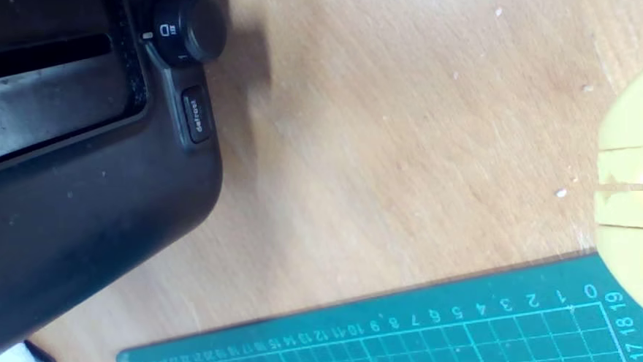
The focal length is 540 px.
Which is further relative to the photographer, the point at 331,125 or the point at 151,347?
the point at 151,347

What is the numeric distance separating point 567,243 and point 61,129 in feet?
0.79

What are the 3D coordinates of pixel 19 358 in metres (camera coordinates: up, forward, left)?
(-0.180, 0.531, 0.306)

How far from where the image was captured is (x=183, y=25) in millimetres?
258

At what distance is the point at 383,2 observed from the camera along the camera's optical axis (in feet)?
0.91

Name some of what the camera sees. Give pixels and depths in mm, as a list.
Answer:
- dial [188, 27]: 259 mm

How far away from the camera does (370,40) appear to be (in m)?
0.28

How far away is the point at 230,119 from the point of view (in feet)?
1.13

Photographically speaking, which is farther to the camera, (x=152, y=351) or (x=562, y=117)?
(x=152, y=351)

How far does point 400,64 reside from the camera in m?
0.28

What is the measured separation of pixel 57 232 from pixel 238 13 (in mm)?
164

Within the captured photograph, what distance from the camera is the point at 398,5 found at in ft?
0.90

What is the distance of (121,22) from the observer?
0.824ft

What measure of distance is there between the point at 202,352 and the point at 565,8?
349mm

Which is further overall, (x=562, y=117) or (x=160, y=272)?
(x=160, y=272)

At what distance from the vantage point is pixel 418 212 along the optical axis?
1.000 ft

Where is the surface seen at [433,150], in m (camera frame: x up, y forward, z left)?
(0.016, 0.289, -0.059)

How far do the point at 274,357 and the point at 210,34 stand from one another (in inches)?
9.42
